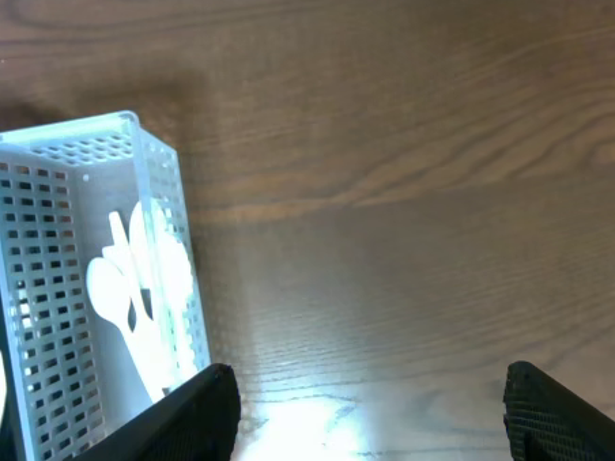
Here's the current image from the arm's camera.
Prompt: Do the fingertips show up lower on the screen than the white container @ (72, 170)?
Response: Yes

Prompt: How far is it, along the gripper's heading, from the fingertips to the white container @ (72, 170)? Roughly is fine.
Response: 13 in

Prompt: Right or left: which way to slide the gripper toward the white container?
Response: Left

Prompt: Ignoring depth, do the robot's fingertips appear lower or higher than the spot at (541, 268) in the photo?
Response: Lower

